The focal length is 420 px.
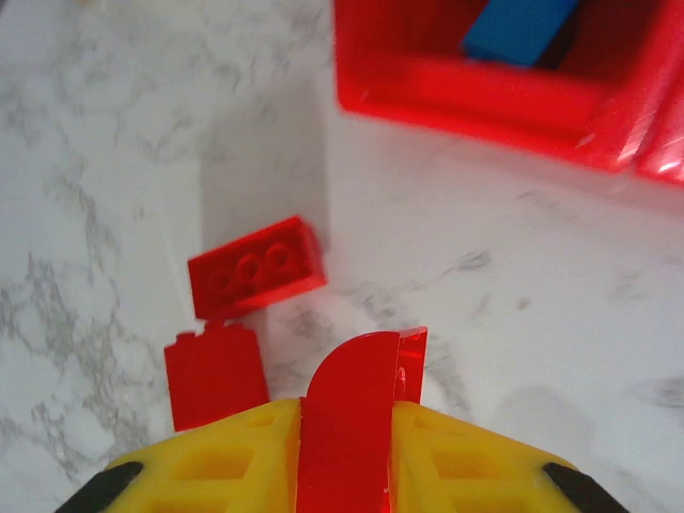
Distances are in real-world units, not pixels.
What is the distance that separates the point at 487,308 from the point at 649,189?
0.261 feet

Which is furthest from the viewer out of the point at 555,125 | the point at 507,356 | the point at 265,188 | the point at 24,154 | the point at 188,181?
the point at 24,154

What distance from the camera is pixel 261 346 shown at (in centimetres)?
21.1

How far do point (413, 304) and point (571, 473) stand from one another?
13.0 cm

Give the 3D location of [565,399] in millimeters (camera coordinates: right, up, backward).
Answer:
(87, -54, -162)

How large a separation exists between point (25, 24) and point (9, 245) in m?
0.20

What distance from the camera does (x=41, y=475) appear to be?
0.784ft

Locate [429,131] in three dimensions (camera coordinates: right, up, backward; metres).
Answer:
(0.043, 0.063, -0.206)

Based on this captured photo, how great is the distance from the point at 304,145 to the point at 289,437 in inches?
7.11

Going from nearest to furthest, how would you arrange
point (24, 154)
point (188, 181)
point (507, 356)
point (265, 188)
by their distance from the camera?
point (507, 356)
point (265, 188)
point (188, 181)
point (24, 154)

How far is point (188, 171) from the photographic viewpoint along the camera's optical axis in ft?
0.83

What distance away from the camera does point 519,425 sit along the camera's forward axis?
16.5 centimetres

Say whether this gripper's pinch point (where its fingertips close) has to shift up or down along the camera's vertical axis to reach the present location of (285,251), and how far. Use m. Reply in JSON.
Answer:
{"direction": "up", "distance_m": 0.040}

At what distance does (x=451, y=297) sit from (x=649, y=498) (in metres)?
0.10

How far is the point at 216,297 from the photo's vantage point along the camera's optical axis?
0.660ft

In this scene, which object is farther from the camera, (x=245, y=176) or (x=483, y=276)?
(x=245, y=176)

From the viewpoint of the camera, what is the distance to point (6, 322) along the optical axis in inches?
10.92

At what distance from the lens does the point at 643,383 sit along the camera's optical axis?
0.507 feet

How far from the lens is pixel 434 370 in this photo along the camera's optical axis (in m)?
0.18

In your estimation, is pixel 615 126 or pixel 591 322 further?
pixel 591 322

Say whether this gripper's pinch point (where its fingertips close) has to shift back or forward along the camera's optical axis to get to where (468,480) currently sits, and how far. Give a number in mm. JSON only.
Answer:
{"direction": "back", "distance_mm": 34}

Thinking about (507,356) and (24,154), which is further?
(24,154)

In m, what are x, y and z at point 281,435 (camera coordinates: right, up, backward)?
(-0.010, -0.031, -0.073)

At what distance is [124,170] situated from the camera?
273 millimetres

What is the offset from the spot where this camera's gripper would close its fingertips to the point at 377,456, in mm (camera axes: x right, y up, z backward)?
(6, -2, 12)

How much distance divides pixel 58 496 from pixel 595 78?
1.122 feet

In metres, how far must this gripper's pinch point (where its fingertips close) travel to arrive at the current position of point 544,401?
0.11
